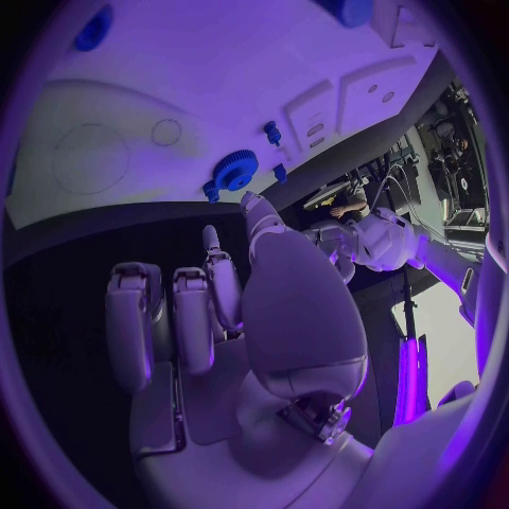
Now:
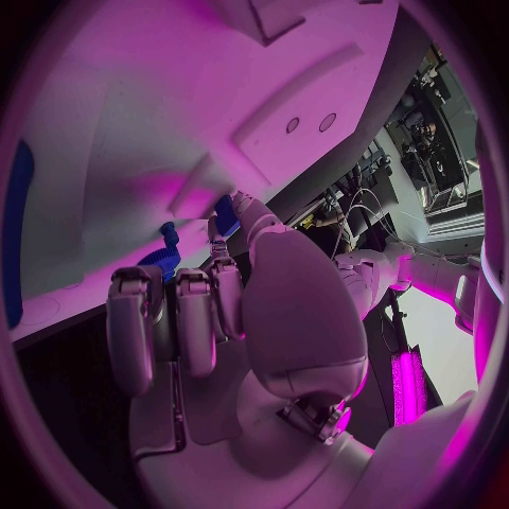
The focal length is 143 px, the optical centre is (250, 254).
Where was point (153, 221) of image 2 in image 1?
[270, 109]
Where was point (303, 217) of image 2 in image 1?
[324, 198]
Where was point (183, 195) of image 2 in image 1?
[304, 99]
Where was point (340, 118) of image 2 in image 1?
[395, 97]
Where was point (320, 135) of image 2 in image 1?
[381, 104]
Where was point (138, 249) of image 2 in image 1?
[239, 134]
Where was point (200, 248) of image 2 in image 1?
[264, 174]
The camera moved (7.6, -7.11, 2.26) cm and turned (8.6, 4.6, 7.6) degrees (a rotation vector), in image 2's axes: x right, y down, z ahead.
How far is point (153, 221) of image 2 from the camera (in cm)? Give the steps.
In image 1: (270, 109)
Lens distortion: too large to triangulate
Estimated depth ~ 10.0 cm
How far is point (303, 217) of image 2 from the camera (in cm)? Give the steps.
In image 1: (324, 198)
Lens distortion: too large to triangulate
Estimated depth ~ 161.4 cm
